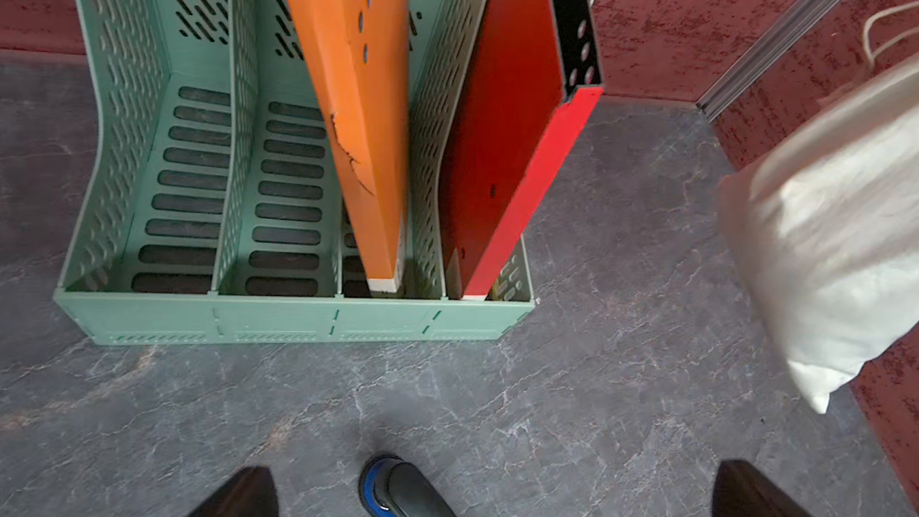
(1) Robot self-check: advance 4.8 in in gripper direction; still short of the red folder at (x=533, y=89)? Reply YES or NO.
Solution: YES
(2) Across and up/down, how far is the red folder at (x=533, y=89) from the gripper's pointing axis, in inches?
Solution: 0.7 in to the right, 1.6 in up
